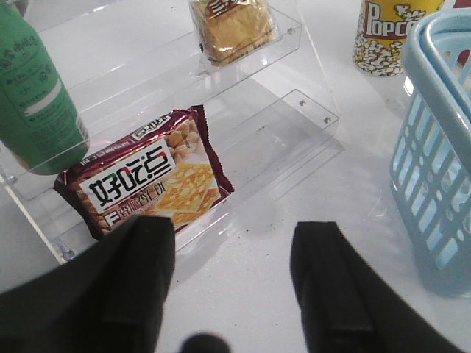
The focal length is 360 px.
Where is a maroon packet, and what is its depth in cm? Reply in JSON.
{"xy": [163, 170], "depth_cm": 33.5}
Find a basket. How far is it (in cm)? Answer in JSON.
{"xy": [430, 162], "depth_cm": 32.1}
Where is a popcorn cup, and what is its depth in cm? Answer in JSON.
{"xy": [386, 21], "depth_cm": 48.3}
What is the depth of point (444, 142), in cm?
29.4
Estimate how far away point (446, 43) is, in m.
0.33
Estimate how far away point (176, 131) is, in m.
0.33
